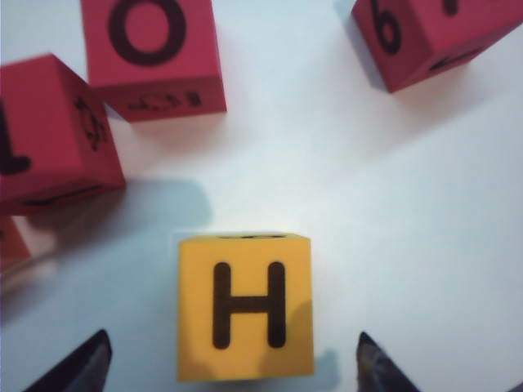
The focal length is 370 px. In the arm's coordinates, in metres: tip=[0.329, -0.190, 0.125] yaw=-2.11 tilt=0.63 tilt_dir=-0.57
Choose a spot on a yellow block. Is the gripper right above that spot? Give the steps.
Yellow block: at (246, 293)
Where the gripper would land: (240, 315)
Error right in the image ≈ 0.002 m
Error up in the image ≈ 0.008 m
Image right, in the arm's axes = (cos(yaw), sin(yaw)) = (cos(-2.11), sin(-2.11)) = (-0.513, -0.858)
Image up, in the arm's axes = (-sin(yaw), cos(yaw)) = (0.858, -0.513)
Move = error right × image right + error up × image up = 0.002 × (-0.513, -0.858) + 0.008 × (0.858, -0.513) = (0.006, -0.006) m
New position = tip + move = (0.329, -0.190) + (0.006, -0.006) = (0.335, -0.196) m
Distance to move = √(0.006² + (-0.006)²) = 0.008 m
Lined up (within 0.02 m)? 0.008 < 0.02, so yes
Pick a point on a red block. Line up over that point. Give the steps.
Red block: at (153, 60)
Where the gripper would land: (240, 315)
Error right in the image ≈ -0.036 m
Error up in the image ≈ 0.095 m
Image right, in the arm's axes = (cos(yaw), sin(yaw)) = (cos(-2.11), sin(-2.11)) = (-0.513, -0.858)
Image up, in the arm's axes = (-sin(yaw), cos(yaw)) = (0.858, -0.513)
Move = error right × image right + error up × image up = -0.036 × (-0.513, -0.858) + 0.095 × (0.858, -0.513) = (0.100, -0.018) m
New position = tip + move = (0.329, -0.190) + (0.100, -0.018) = (0.429, -0.208) m
Distance to move = √(0.100² + (-0.018)²) = 0.102 m
Lined up before moving (within 0.02 m)? 0.102 ≥ 0.02, so no
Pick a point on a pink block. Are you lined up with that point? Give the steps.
Pink block: at (418, 38)
Where the gripper would land: (240, 315)
Error right in the image ≈ 0.070 m
Error up in the image ≈ 0.112 m
Image right, in the arm's axes = (cos(yaw), sin(yaw)) = (cos(-2.11), sin(-2.11)) = (-0.513, -0.858)
Image up, in the arm's axes = (-sin(yaw), cos(yaw)) = (0.858, -0.513)
Move = error right × image right + error up × image up = 0.070 × (-0.513, -0.858) + 0.112 × (0.858, -0.513) = (0.060, -0.118) m
New position = tip + move = (0.329, -0.190) + (0.060, -0.118) = (0.389, -0.308) m
Distance to move = √(0.060² + (-0.118)²) = 0.132 m
Lined up (within 0.02 m)? 0.132 ≥ 0.02, so no
